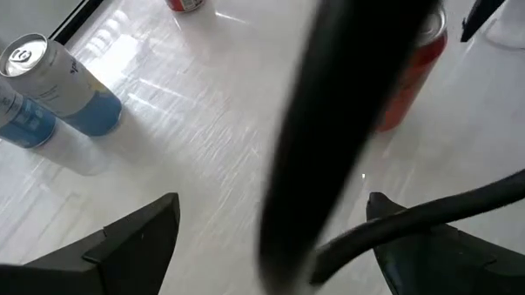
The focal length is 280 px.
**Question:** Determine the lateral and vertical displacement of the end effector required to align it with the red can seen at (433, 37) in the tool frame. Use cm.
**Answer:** right 11.5 / up 6.8

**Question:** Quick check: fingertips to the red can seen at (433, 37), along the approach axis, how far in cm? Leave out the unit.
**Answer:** 11.1

